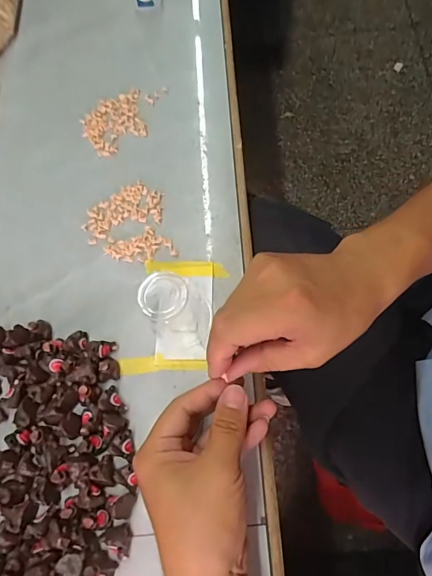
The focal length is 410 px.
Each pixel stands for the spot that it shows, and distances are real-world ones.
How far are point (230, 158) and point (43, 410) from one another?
30.2cm

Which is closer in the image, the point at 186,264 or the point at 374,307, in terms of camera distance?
the point at 374,307

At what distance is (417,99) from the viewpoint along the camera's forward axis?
1305 mm

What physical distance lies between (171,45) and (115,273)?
31.8cm

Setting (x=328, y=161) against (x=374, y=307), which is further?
(x=328, y=161)

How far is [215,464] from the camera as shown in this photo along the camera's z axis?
0.856 feet

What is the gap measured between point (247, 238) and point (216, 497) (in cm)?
23.8

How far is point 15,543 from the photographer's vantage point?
31.3 centimetres

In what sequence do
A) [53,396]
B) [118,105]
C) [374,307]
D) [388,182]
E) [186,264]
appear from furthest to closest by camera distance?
1. [388,182]
2. [118,105]
3. [186,264]
4. [53,396]
5. [374,307]

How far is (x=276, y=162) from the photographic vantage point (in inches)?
51.85

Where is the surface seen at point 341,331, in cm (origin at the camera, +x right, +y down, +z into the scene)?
(8.4, 3.0, 26.8)

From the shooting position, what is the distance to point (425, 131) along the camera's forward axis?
49.82 inches

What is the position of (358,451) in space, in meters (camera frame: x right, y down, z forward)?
(0.146, 0.167, 0.398)

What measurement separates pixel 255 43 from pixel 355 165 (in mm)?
527

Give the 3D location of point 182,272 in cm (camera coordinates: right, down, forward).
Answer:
(-3.1, -1.4, 39.4)

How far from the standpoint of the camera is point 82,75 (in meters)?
0.526

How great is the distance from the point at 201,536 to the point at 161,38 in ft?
1.803

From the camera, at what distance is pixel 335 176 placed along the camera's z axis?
1.263m

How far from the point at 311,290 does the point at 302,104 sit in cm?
131.6

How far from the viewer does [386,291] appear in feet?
0.939

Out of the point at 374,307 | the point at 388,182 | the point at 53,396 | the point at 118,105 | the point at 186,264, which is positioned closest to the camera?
the point at 374,307

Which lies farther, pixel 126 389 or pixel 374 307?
pixel 126 389

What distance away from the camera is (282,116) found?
1.394 metres
